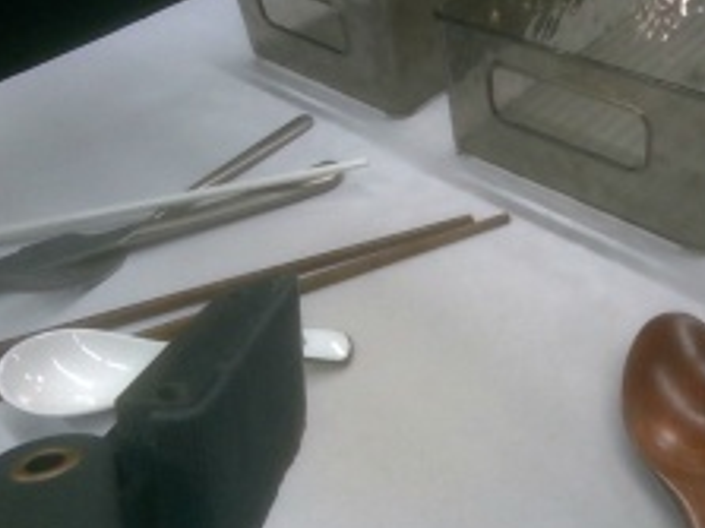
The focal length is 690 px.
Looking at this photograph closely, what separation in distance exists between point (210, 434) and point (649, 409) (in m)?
0.19

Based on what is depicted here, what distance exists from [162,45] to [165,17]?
0.05 meters

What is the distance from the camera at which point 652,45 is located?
1.312 feet

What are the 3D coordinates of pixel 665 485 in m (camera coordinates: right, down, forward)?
(0.098, 0.070, 0.204)

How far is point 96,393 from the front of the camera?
11.16 inches

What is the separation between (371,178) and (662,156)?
0.15 m

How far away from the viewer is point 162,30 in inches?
21.58

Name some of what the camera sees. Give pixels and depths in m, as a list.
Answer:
- brown spoon (690, 425): 0.209 m

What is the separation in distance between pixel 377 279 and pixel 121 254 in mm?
134

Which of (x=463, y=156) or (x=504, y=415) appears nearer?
(x=504, y=415)

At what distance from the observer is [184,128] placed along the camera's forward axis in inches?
17.24

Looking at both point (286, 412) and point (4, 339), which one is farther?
point (4, 339)

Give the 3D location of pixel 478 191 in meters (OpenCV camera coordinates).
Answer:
(0.064, -0.036, 0.338)

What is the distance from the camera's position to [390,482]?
0.779 ft

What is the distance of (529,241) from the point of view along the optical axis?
0.31 m

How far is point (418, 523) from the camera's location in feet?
0.74

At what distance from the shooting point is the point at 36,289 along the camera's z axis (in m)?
0.35

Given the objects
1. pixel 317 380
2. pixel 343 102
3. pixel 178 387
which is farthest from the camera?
pixel 343 102
